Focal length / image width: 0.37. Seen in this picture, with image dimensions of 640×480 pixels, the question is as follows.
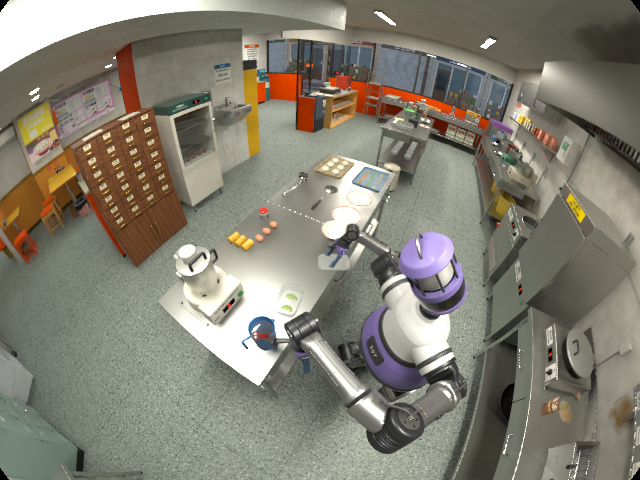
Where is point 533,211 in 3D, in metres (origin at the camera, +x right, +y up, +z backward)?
(2.986, 0.399, -2.343)

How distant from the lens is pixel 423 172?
153.61 inches

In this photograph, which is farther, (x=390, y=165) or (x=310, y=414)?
(x=390, y=165)

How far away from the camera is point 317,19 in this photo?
205.9cm

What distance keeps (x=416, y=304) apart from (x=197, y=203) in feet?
9.959

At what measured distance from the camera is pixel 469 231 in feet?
9.238

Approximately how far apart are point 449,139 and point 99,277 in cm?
739.6

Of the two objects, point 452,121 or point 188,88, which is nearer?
point 188,88

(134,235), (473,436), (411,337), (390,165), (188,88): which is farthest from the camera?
(390,165)

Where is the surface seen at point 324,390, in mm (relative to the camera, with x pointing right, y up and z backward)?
(32, -1080, -1464)

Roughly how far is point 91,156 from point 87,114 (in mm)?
3760

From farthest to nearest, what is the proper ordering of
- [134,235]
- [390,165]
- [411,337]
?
1. [390,165]
2. [134,235]
3. [411,337]

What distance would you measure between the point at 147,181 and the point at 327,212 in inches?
71.34

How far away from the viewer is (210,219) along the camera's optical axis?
267.4 centimetres

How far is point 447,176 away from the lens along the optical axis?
154.24 inches

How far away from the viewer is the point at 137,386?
124.2 centimetres

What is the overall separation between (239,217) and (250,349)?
81.35 inches

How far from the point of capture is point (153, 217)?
6.807 feet

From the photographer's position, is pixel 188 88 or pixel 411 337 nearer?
pixel 411 337

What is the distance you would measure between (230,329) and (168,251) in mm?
1849

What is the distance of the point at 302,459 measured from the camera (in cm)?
108.5

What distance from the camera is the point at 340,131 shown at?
5052 millimetres

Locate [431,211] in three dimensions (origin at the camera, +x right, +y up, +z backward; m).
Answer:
(1.565, 0.400, -3.056)
